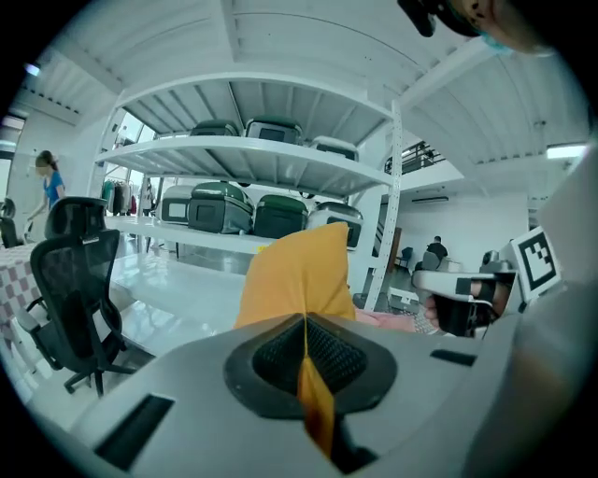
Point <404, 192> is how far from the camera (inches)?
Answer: 142 inches
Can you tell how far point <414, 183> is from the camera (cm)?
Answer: 295 centimetres
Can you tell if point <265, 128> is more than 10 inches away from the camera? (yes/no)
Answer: yes
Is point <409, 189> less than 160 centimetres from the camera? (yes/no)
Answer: no
